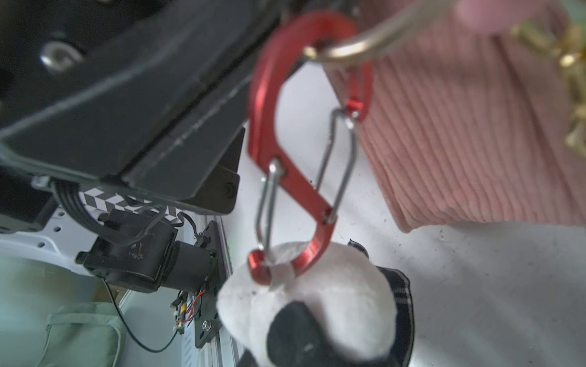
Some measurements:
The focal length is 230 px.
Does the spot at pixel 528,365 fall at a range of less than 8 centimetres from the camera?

no

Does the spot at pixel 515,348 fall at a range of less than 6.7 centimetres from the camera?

no

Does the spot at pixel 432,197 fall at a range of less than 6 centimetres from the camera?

no

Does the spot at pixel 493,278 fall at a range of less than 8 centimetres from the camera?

no

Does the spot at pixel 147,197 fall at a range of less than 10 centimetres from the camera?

yes

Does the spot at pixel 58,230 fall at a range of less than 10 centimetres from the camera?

no

